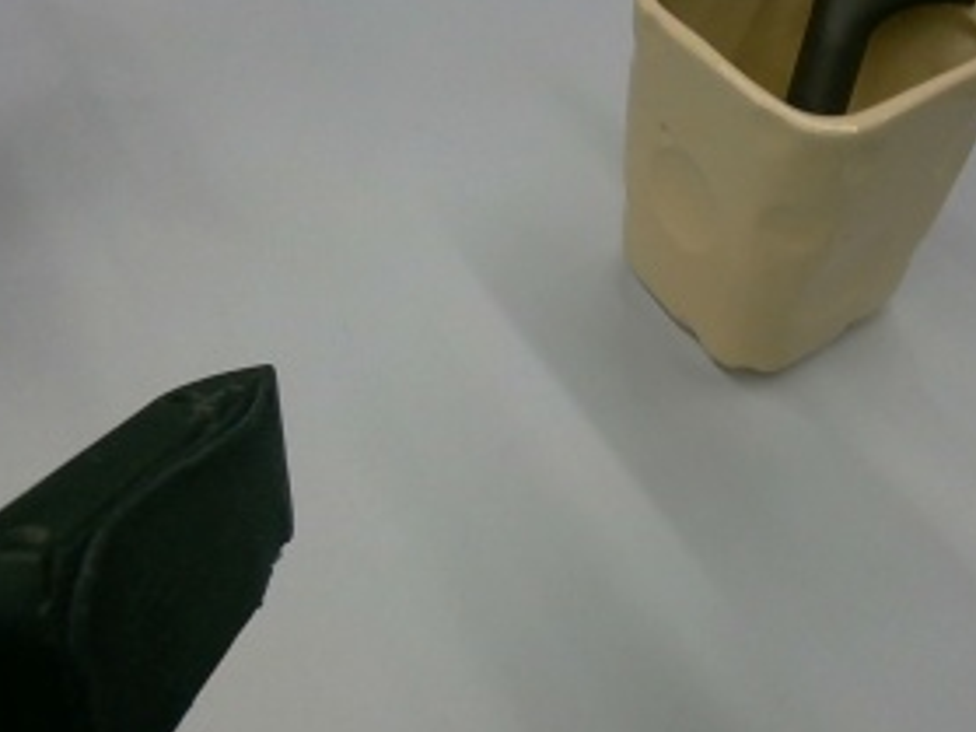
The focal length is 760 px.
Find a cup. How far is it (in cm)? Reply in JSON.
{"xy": [802, 173], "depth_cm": 17.9}
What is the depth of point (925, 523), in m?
0.230
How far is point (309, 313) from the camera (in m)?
0.278
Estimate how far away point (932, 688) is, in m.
0.203
